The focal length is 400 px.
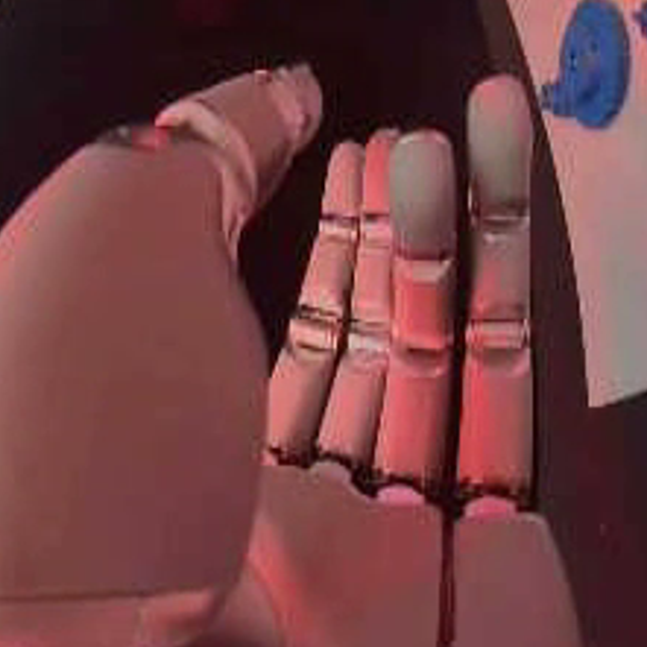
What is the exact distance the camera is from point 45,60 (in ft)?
2.799

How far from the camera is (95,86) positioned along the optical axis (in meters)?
0.812

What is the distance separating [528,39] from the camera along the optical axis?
10.46 inches

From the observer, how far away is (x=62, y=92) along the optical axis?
821mm

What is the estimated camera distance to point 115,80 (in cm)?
80.6

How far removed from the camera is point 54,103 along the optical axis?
0.817m

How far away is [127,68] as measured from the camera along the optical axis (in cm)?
81.0

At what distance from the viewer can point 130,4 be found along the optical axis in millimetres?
853
